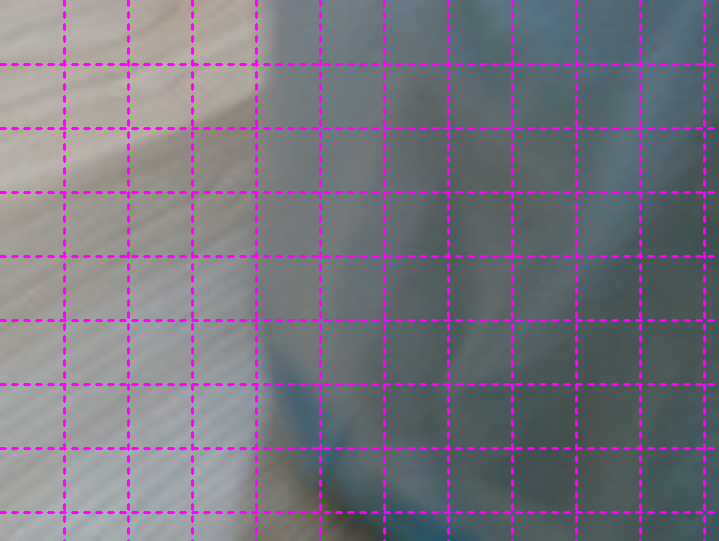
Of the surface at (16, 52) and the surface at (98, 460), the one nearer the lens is the surface at (98, 460).
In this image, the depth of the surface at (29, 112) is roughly 33 cm.
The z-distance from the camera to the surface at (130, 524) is 22 cm.
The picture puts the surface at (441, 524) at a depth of 21 cm.
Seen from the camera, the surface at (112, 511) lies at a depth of 22 cm.
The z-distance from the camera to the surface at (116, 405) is 25 cm.
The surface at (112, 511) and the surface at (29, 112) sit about 16 cm from each other.
